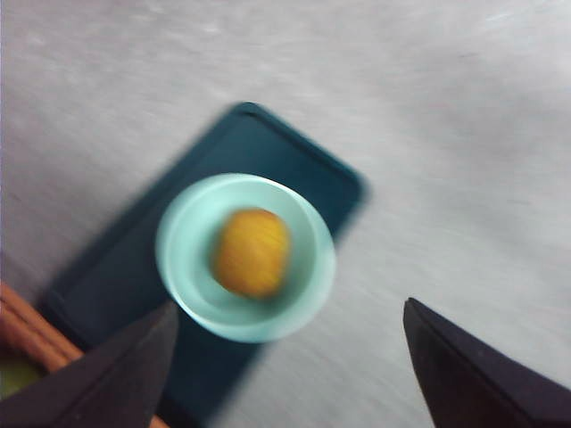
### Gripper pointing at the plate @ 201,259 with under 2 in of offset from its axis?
no

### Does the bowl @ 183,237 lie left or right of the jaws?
left

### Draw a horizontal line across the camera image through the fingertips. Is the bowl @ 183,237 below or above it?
above

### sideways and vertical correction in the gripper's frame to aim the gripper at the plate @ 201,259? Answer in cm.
left 7.6 cm and down 7.9 cm

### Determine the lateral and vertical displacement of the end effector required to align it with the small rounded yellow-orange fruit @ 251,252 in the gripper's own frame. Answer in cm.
left 3.2 cm and down 6.3 cm

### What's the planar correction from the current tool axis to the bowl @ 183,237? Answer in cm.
left 8.5 cm and down 5.5 cm

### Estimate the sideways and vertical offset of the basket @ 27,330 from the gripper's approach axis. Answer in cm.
left 16.3 cm and down 8.3 cm

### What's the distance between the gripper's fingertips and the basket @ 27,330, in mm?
roughly 210 mm

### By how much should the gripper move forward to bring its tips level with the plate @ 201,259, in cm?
roughly 19.3 cm

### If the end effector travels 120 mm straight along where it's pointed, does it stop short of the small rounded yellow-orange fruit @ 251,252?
yes

